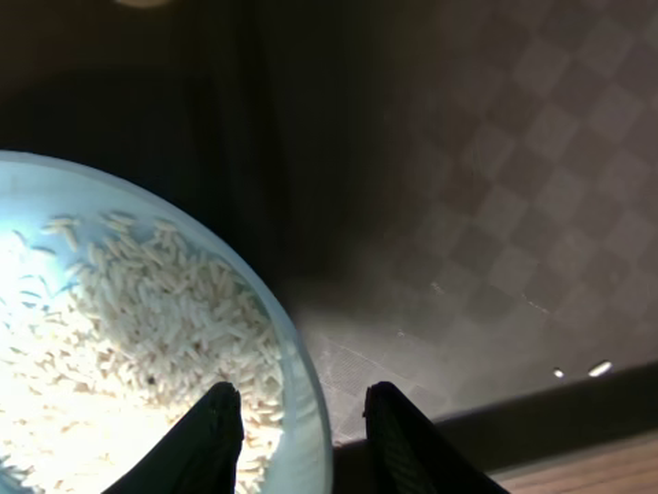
Question: Along the viewing direction, how far away is the brown tray at x=502, y=206, in inches?
Answer: Around 5.0 in.

Question: Check whether the distance from the camera to the point at x=44, y=126 is below 6 in. Write 1 for yes and 0 for no.
Answer: 1

Question: Looking at this photo, what's the depth of the loose rice at x=132, y=323, in inches?
Answer: The loose rice at x=132, y=323 sits about 4.5 in away.

Question: Report the depth value at the point at x=417, y=220. In inches, please.
Answer: It's roughly 5.0 in from the lens.

Question: Tell me the distance from the viewpoint to the point at x=269, y=158. In inches, please.
Answer: Its depth is about 4.7 in.

Question: Where along the depth axis is the point at x=132, y=240, counting from the camera, in inches?
Answer: The depth is 4.4 in.

